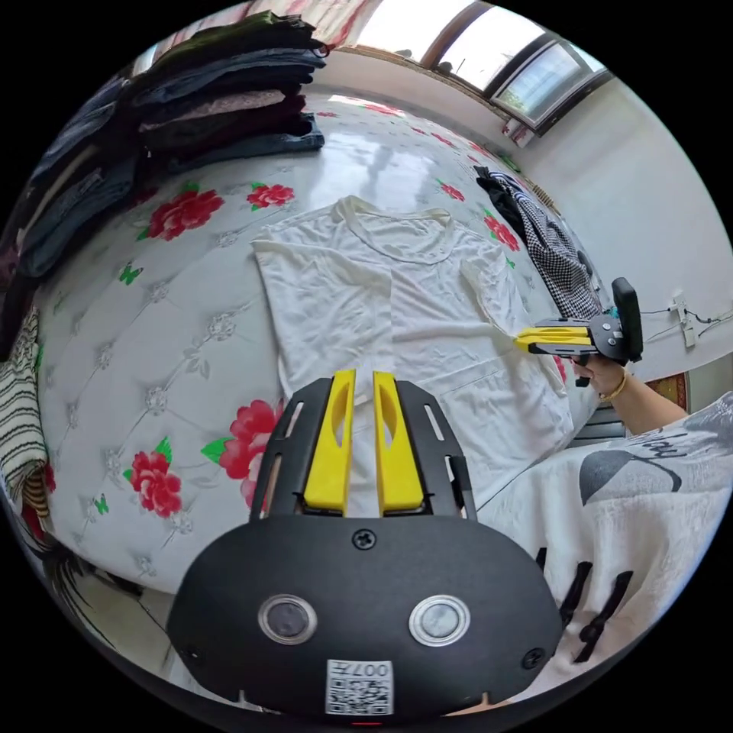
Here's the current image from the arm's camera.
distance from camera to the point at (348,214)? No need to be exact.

11 in

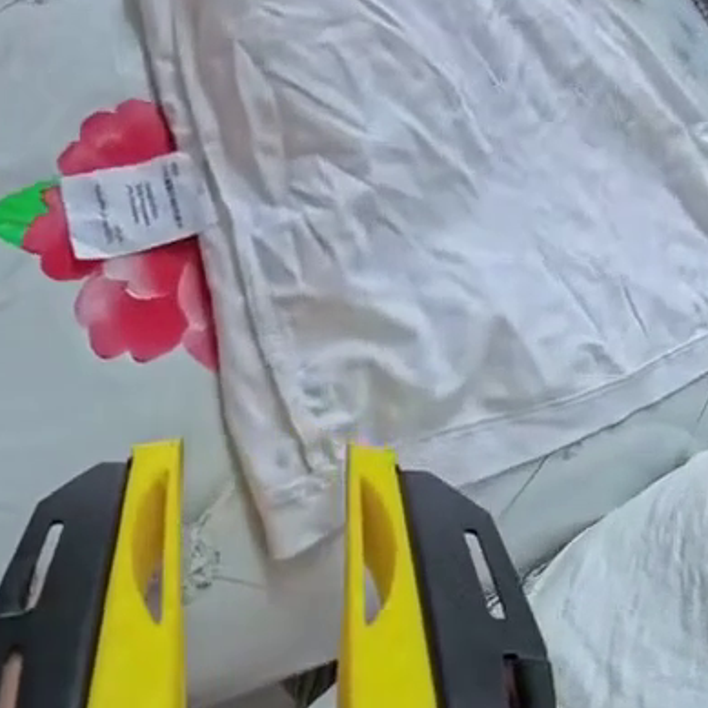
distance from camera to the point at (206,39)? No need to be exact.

9 in

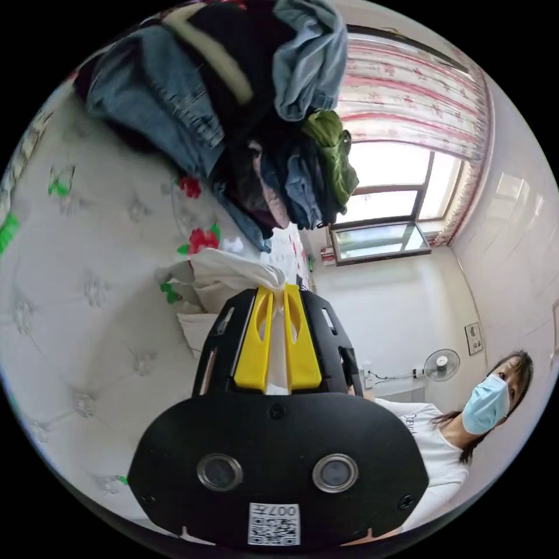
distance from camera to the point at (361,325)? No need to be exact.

79 in

